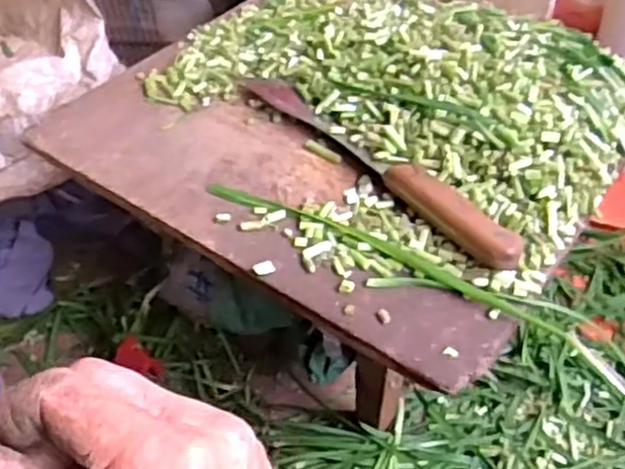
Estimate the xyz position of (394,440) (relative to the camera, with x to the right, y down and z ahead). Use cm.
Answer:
(8.6, 21.8, 78.2)

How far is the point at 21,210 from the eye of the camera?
99.4cm

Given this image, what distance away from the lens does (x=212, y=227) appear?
547 mm

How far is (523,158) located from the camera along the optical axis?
0.555 metres

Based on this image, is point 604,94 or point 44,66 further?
point 44,66

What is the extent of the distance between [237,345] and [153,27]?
1.368ft

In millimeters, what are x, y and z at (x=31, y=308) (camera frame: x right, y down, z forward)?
(-359, 94, 954)

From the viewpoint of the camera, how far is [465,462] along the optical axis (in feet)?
2.554

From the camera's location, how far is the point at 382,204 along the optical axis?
56.0 cm

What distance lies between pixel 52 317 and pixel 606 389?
0.680 m

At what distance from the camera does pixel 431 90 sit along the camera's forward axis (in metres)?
0.589

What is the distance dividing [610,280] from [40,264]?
0.742 meters

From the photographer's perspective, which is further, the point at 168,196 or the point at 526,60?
the point at 526,60

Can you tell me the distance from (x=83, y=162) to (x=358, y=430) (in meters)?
0.410

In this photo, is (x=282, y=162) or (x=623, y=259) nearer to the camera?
(x=282, y=162)

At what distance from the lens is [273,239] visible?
0.537 metres

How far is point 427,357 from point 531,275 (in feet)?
0.337

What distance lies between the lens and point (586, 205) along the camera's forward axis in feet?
1.815

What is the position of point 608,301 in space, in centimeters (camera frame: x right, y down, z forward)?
(37.3, 8.4, 92.7)

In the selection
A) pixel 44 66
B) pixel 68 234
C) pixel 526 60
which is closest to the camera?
pixel 526 60

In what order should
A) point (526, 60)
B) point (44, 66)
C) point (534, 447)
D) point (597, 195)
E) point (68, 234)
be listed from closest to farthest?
point (597, 195)
point (526, 60)
point (534, 447)
point (44, 66)
point (68, 234)

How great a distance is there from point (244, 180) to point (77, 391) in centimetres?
38.1

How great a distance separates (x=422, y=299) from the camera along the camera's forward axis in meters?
0.501
